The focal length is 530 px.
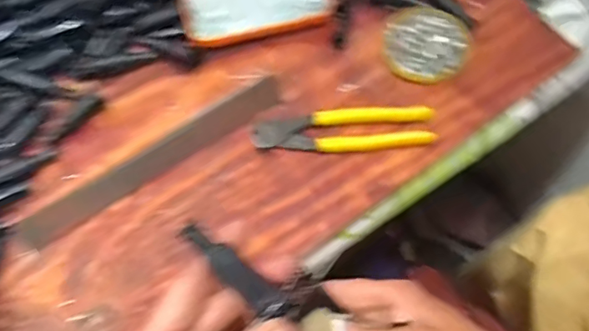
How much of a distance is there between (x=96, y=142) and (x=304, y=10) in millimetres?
248

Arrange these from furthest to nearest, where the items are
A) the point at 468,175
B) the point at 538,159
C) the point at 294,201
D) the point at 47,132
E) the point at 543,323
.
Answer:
the point at 468,175 → the point at 538,159 → the point at 543,323 → the point at 47,132 → the point at 294,201

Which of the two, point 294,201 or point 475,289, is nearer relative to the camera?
point 294,201

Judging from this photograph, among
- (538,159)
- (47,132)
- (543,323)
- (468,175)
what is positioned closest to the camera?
(47,132)

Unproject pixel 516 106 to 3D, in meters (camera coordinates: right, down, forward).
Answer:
(0.225, -0.059, 0.530)

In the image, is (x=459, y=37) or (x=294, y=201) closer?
(x=294, y=201)

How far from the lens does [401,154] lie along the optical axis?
0.489m

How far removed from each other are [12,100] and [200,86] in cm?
17.7

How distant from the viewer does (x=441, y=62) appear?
0.536m

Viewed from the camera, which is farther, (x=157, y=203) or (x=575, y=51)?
(x=575, y=51)

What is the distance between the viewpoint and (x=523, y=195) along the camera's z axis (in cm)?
110.1

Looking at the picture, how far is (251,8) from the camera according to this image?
584 millimetres

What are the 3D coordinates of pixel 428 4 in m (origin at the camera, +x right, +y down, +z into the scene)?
(0.142, -0.167, 0.570)

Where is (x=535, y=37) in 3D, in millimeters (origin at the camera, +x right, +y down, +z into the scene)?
(243, -128, 536)

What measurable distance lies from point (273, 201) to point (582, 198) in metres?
0.429

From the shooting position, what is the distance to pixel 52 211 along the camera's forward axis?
48.5cm

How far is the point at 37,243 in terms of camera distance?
471 millimetres

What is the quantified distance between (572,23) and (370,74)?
23.7 cm

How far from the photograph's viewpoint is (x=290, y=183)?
0.481m

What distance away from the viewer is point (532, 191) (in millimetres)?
1083

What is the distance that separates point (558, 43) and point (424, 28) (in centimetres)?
13.7

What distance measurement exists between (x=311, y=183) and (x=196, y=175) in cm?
10.9

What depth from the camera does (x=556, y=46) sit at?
541 millimetres
